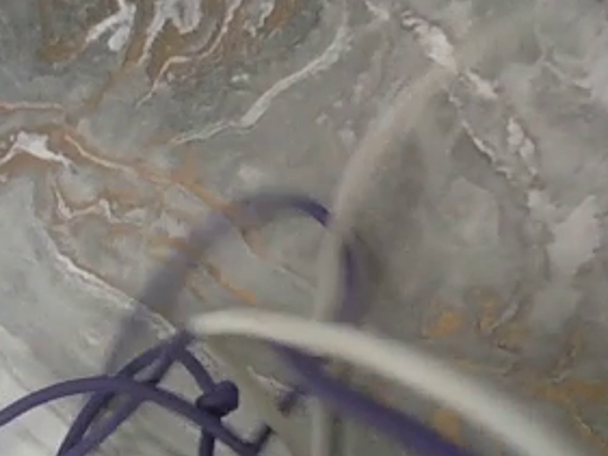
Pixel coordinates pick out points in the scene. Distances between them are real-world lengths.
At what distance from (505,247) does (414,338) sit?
1.6 cm

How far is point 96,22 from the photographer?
137 mm

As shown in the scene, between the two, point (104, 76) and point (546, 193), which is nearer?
point (546, 193)

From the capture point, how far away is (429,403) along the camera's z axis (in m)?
0.106

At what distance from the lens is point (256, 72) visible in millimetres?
124

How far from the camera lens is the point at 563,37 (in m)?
0.107

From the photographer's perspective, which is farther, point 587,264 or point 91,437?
point 91,437

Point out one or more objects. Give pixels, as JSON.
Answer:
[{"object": "cables", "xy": [210, 403]}]

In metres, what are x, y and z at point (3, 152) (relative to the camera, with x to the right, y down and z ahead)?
(-0.048, -0.012, 0.140)

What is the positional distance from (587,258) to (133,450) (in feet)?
0.226

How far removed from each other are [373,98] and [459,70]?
0.48 inches

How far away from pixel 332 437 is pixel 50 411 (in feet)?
0.150

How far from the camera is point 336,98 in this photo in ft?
0.387

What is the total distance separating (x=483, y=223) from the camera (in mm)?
107

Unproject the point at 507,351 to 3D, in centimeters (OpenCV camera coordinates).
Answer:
(2.5, 1.5, 10.3)

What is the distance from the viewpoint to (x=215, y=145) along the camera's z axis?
125 mm

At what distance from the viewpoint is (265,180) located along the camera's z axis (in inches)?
4.74
